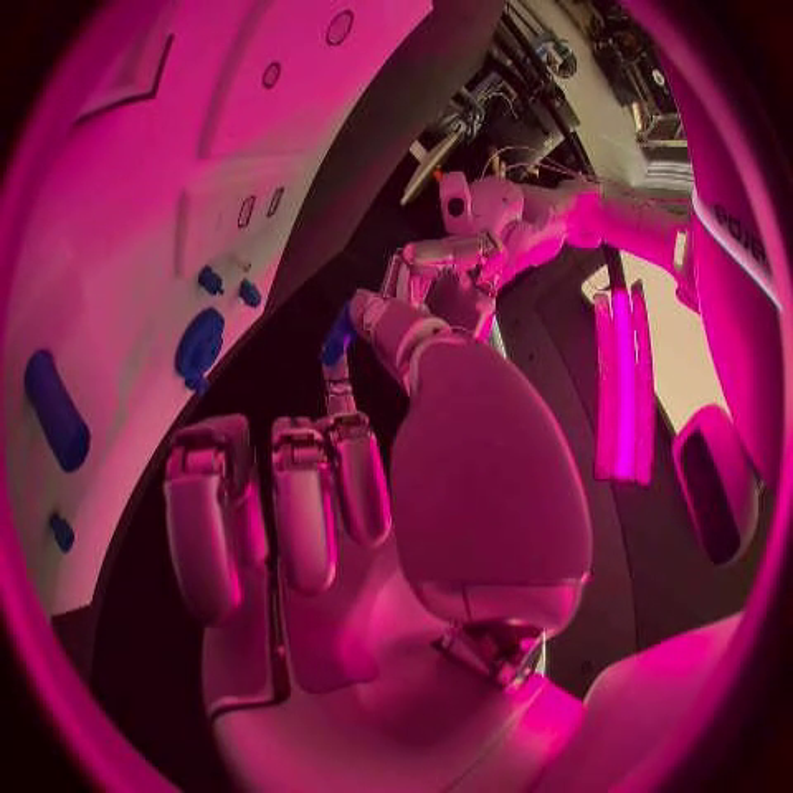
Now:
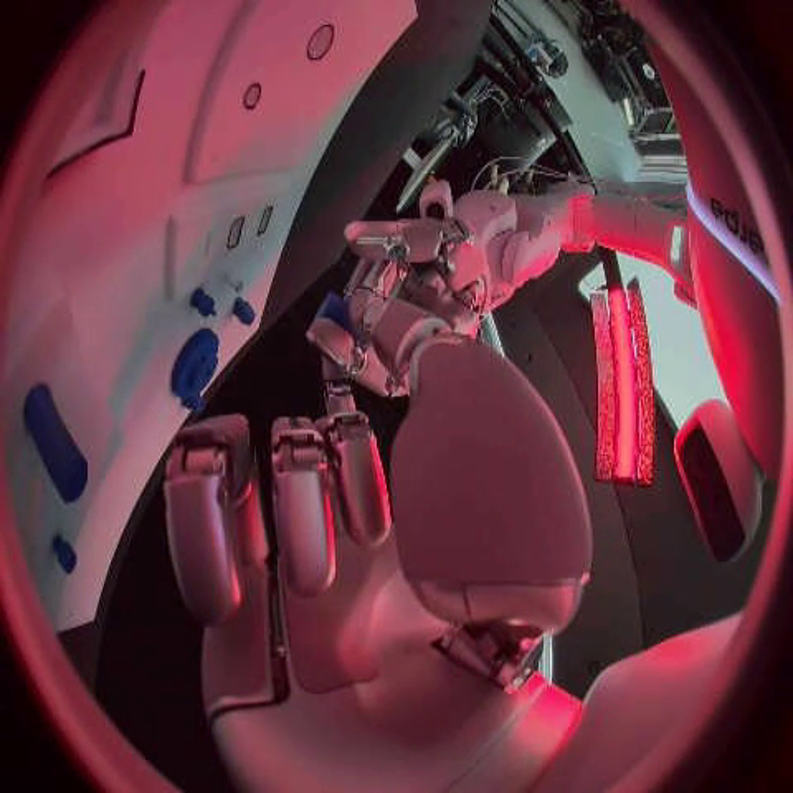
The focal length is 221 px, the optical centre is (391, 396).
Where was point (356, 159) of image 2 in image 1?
[365, 147]
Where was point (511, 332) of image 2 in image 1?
[513, 331]
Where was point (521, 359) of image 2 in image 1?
[522, 358]
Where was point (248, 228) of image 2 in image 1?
[258, 209]
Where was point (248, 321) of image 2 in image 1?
[254, 304]
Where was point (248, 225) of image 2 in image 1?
[259, 205]
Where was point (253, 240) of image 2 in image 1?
[263, 221]
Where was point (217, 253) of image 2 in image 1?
[227, 231]
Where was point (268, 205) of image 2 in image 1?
[279, 187]
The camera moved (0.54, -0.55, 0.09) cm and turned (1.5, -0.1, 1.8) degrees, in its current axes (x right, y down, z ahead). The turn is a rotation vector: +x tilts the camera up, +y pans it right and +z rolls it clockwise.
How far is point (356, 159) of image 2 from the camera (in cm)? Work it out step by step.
In image 1: (365, 147)
Lens distortion: too large to triangulate
Depth by eye ≈ 24.3 cm
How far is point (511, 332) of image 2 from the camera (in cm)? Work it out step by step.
In image 1: (513, 331)
Lens distortion: too large to triangulate
Depth by eye ≈ 206.0 cm
